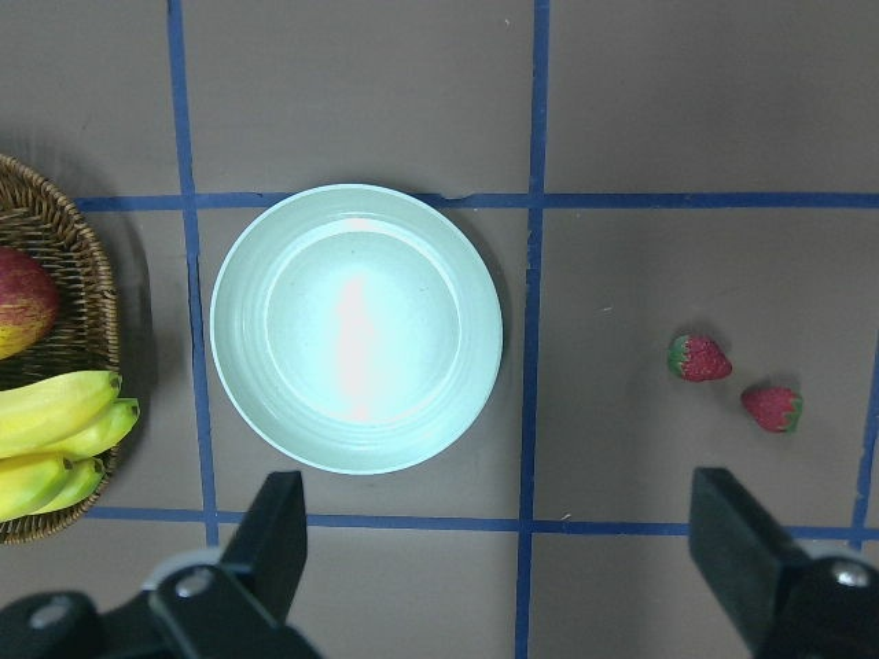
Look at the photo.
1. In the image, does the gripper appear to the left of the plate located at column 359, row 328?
No
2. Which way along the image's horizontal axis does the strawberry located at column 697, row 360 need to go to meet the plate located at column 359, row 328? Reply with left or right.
Left
